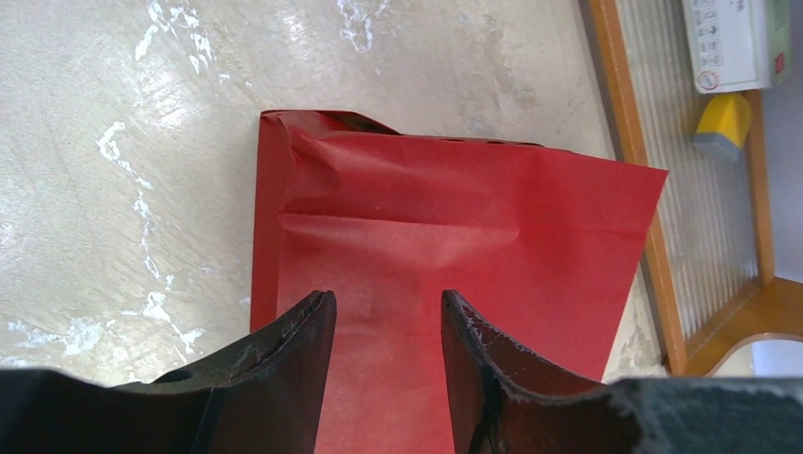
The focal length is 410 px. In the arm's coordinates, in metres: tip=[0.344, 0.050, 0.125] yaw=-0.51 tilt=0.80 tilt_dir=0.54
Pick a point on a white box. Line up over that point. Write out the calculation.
White box: pixel (737, 28)
Where the gripper would land: (352, 272)
Gap right in the picture ~ 0.308 m
Gap up in the picture ~ 0.148 m
Picture right, in the arm's axes = (cos(yaw), sin(yaw)) = (cos(-0.51), sin(-0.51)) = (0.873, -0.488)
Picture up, in the arm's axes = (-sin(yaw), cos(yaw)) = (0.488, 0.873)
Move = gap right * picture right + gap up * picture up = 0.308 * (0.873, -0.488) + 0.148 * (0.488, 0.873) = (0.341, -0.021) m
Goal = tip + move = (0.344, 0.050) + (0.341, -0.021) = (0.685, 0.029) m
Distance to move = sqrt(0.341**2 + (-0.021)**2) = 0.342 m
Lined up already (within 0.02 m)? 0.342 >= 0.02, so no
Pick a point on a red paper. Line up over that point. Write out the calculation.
Red paper: pixel (402, 217)
Where the gripper would land: (352, 272)
Gap right in the picture ~ 0.022 m
Gap up in the picture ~ 0.024 m
Picture right, in the arm's axes = (cos(yaw), sin(yaw)) = (cos(-0.51), sin(-0.51)) = (0.873, -0.488)
Picture up, in the arm's axes = (-sin(yaw), cos(yaw)) = (0.488, 0.873)
Move = gap right * picture right + gap up * picture up = 0.022 * (0.873, -0.488) + 0.024 * (0.488, 0.873) = (0.031, 0.010) m
Goal = tip + move = (0.344, 0.050) + (0.031, 0.010) = (0.375, 0.060) m
Distance to move = sqrt(0.031**2 + 0.010**2) = 0.033 m
Lined up already (within 0.02 m)? 0.033 >= 0.02, so no
